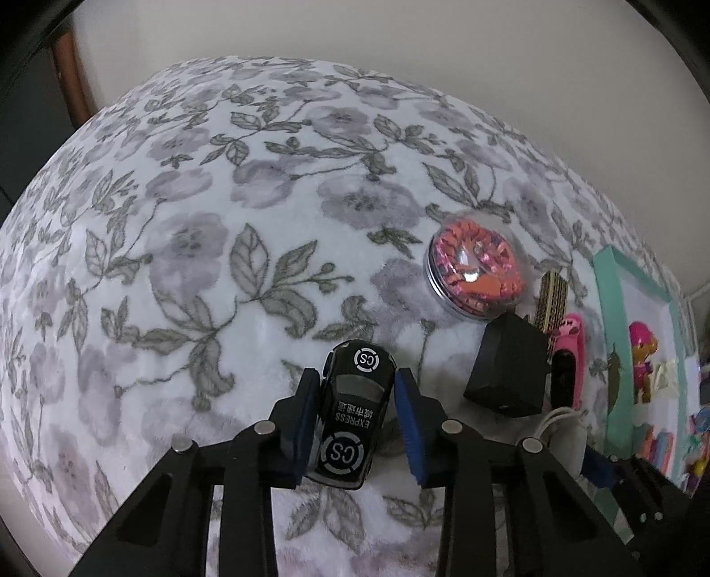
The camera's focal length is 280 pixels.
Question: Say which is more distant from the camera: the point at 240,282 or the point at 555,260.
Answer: The point at 555,260 is deeper.

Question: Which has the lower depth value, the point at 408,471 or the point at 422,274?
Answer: The point at 408,471, I think.

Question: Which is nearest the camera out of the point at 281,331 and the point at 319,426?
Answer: It looks like the point at 319,426 is nearer.

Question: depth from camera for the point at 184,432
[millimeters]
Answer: 110 mm, roughly.

